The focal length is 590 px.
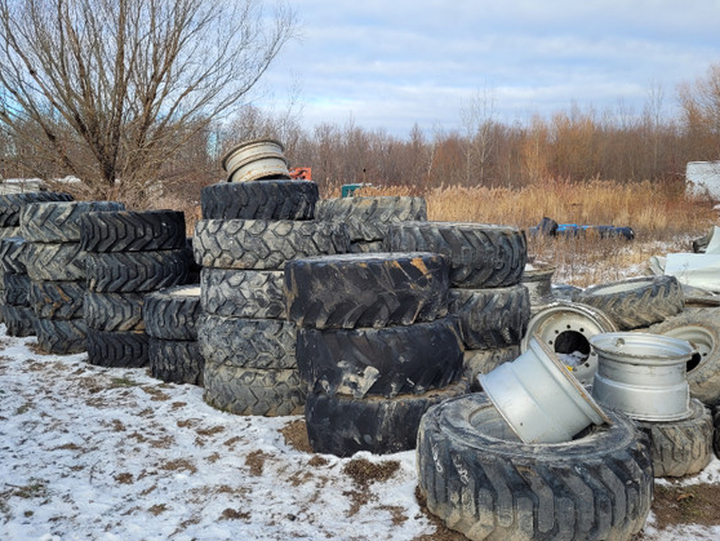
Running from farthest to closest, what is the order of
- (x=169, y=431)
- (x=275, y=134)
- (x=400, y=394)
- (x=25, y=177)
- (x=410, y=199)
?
1. (x=275, y=134)
2. (x=25, y=177)
3. (x=410, y=199)
4. (x=169, y=431)
5. (x=400, y=394)

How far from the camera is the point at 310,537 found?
264 centimetres

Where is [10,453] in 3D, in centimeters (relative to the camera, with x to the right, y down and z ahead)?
(-219, 115, 362)

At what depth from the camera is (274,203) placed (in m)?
4.45

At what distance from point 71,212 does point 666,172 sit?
30.4m

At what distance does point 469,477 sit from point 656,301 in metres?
3.20

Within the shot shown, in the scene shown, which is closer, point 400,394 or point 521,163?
point 400,394

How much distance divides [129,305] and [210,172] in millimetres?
8308

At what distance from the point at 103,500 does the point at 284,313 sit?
5.59 ft

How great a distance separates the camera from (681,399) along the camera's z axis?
3.35 meters

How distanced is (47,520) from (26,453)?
100cm

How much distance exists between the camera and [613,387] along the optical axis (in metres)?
3.38

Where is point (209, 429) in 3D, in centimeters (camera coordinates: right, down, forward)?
(-104, 109, 401)

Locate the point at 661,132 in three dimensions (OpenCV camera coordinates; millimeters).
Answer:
(16770, -7679, 33249)

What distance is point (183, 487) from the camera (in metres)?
3.17

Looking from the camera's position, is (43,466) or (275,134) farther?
(275,134)

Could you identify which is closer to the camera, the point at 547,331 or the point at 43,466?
the point at 43,466

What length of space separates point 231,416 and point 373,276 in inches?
67.5

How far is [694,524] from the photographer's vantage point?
2.78 meters

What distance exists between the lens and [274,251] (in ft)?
13.9

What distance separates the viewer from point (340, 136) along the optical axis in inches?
1501

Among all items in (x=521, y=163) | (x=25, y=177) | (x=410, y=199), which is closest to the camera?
(x=410, y=199)

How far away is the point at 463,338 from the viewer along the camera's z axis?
4130 millimetres
